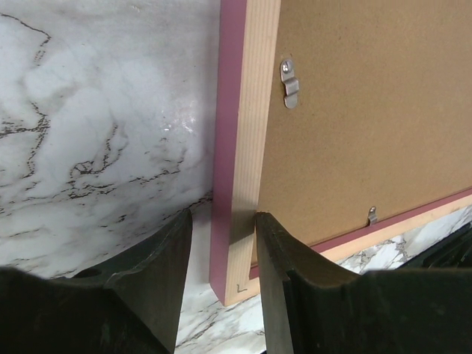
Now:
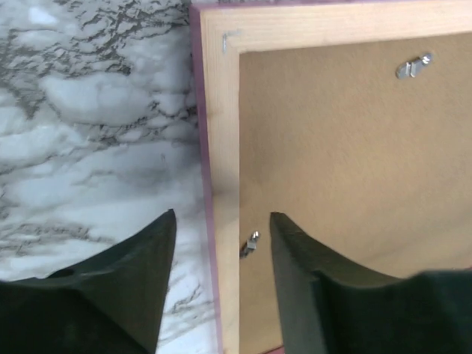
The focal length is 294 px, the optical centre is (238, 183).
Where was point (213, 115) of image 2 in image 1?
moved
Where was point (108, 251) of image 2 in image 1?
on the gripper
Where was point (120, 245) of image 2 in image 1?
on the gripper
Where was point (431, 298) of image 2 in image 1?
on the gripper
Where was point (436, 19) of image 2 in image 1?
out of view
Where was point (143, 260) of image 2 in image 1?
on the gripper
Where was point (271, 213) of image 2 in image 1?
on the gripper
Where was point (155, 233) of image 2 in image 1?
on the gripper
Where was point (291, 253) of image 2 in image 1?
on the gripper
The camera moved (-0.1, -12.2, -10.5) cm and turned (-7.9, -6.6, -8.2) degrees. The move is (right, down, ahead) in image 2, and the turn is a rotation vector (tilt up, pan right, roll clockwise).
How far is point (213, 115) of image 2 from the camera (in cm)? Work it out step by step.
Same point in image 1: it moved, so can't triangulate
Estimated depth ≈ 12.4 cm
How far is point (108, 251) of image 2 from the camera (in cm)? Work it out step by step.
Same point in image 1: it moves with the camera, so can't triangulate
Estimated depth ≈ 9.3 cm
